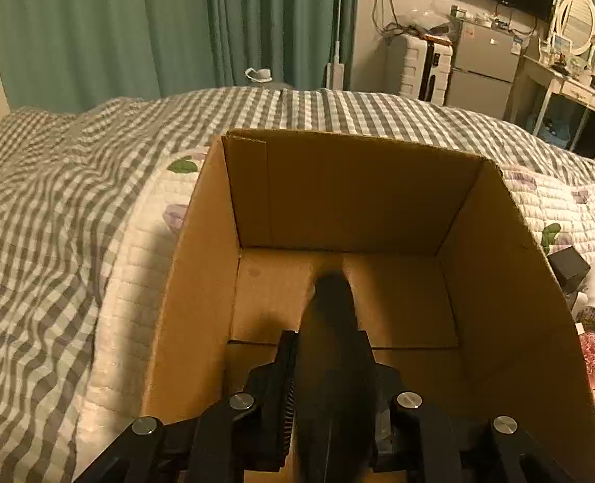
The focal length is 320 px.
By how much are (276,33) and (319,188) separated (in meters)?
2.007

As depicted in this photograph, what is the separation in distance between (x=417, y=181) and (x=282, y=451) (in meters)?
0.191

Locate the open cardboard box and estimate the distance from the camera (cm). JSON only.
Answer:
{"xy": [199, 268], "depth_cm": 15.6}

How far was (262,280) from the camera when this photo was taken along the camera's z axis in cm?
24.9

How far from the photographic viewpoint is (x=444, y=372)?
200 millimetres

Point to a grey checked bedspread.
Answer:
(23, 242)

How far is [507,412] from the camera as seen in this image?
142 millimetres

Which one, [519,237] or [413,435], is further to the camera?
[519,237]

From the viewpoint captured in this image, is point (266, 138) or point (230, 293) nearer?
point (266, 138)

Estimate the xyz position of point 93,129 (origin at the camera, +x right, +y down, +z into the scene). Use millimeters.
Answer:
(-310, -172, 391)

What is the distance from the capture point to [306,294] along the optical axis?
241 millimetres

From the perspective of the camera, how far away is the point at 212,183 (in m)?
0.178

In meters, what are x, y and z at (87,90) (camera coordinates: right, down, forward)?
(-0.738, -0.534, 0.846)

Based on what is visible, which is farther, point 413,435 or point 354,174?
point 354,174

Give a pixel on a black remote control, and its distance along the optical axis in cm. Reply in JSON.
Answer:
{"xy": [331, 371], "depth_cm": 8.5}

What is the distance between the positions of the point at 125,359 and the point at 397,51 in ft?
6.116

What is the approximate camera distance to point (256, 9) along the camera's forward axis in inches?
64.23

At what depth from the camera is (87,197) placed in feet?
0.805

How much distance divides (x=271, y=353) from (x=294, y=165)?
12.9cm

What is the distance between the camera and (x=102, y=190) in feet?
0.840
